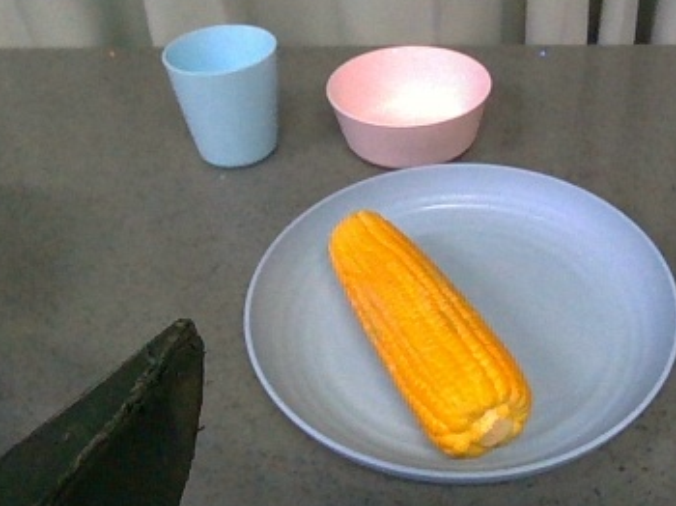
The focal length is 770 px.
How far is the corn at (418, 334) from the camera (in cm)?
36.2
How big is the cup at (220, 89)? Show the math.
True size ≈ 10.6 cm
Edges: (218, 25), (224, 166)
Apparent size = √((224 − 218)² + (166 − 25)²) = 141 px
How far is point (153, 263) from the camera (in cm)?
46.6
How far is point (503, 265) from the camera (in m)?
0.454
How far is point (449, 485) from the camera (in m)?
0.338
